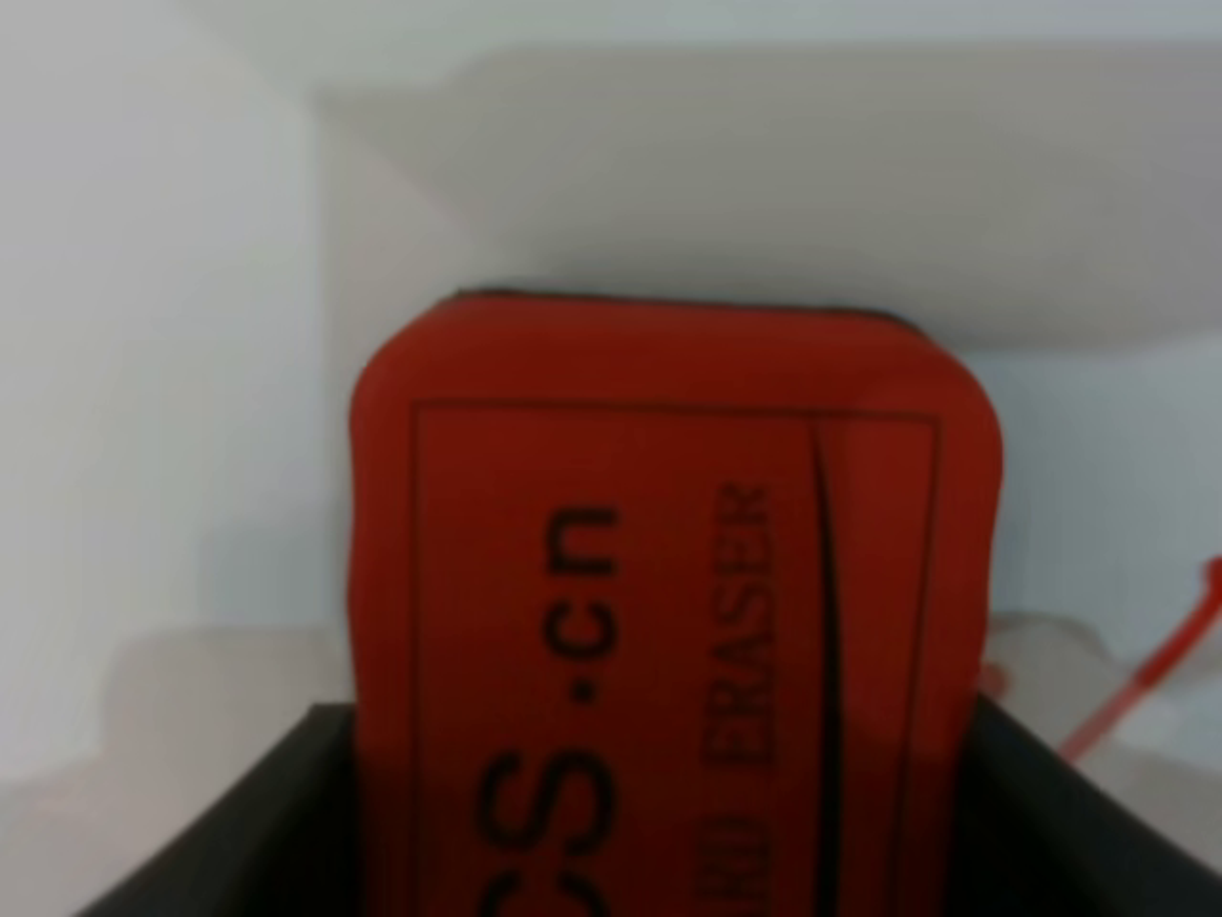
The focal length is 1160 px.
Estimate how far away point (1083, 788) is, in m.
0.106
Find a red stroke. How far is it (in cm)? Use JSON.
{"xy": [1146, 679], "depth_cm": 15.3}
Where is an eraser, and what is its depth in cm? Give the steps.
Location: (671, 612)
Endpoints: (348, 604), (986, 604)
Span in pixels = 986 - 348 = 638 px
Physical span ≈ 6.2 cm
Distance = focal length × physical span / span in pixels = 1160 × 6.2 / 638 = 11.3 cm
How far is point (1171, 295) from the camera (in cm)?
13.9
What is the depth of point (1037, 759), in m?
0.114
